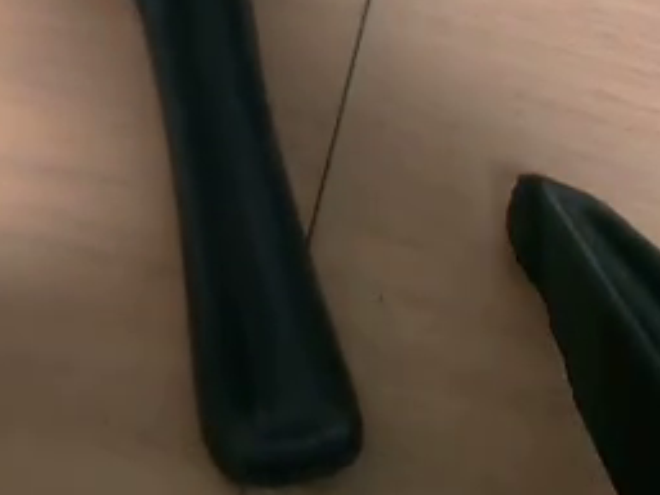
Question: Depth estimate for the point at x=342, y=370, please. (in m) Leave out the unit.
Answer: 0.128

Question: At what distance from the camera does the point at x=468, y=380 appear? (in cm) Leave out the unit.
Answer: 13.8

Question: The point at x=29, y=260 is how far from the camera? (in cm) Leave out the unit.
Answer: 13.0

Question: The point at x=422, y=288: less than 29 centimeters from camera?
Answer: yes

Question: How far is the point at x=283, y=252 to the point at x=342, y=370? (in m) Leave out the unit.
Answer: 0.019

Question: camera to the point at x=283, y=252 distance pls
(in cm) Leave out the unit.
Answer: 12.7

